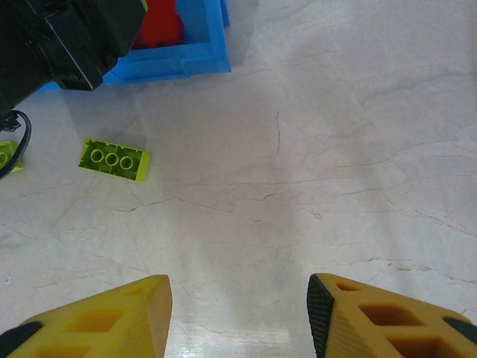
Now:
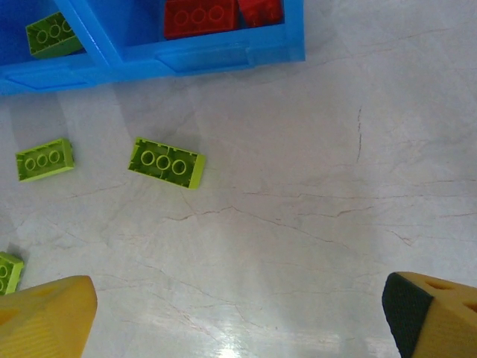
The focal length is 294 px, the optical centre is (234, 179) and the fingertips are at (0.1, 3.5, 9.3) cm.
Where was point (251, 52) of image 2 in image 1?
[186, 64]
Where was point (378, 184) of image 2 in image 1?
[294, 171]
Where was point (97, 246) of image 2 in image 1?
[47, 242]
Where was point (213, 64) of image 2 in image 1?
[155, 73]
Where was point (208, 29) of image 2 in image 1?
[150, 43]
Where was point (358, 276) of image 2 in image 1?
[282, 247]
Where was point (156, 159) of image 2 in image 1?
[104, 156]
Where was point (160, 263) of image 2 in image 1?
[110, 252]
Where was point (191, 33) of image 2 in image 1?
[136, 47]
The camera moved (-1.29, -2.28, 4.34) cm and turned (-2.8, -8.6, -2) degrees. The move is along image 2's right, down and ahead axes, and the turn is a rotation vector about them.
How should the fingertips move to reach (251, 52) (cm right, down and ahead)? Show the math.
Match in image 1: (186, 64)
Lens distortion: small
Corrected for the turn = (186, 64) rotated by (2.8, 8.6, 2) degrees = (234, 48)
Shift in x = 234 − 251 = -17 px
Pixels from centre = 234 − 234 = 0 px
Depth = (focal length × move right − pixels from centre × move ahead) / shift = (294 × (-1.29) − 0 × 4.34) / (-17) = (-379.26 − 0) / (-17) = -379.26 / (-17) = 22.3 cm
Right of the camera = (x − centre x) × depth / focal length = (251 − 234) × 22.3 / 294 = 1.3 cm
Down from the camera = (y − centre y) × depth / focal length = (52 − 179) × 22.3 / 294 = -9.6 cm
Offset = (right, down, depth) − fingertips = (1.3, -9.6, 22.3) − (0.1, 3.5, 9.3) = (1.2, -13.1, 13.0) cm
Is that point where the fingertips would close? no
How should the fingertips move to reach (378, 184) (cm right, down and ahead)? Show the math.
Match in image 1: (294, 171)
Lens distortion: small
Corrected for the turn = (294, 171) rotated by (2.8, 8.6, 2) degrees = (343, 159)
Shift in x = 343 − 378 = -35 px
Pixels from centre = 343 − 234 = 109 px
Depth = (focal length × move right − pixels from centre × move ahead) / shift = (294 × (-1.29) − 109 × 4.34) / (-35) = (-379.26 − 473.06) / (-35) = -852.32 / (-35) = 24.4 cm
Right of the camera = (x − centre x) × depth / focal length = (378 − 234) × 24.4 / 294 = 12.0 cm
Down from the camera = (y − centre y) × depth / focal length = (184 − 179) × 24.4 / 294 = 0.4 cm
Offset = (right, down, depth) − fingertips = (12.0, 0.4, 24.4) − (0.1, 3.5, 9.3) = (11.9, -3.1, 15.1) cm
Is that point where the fingertips would close? no
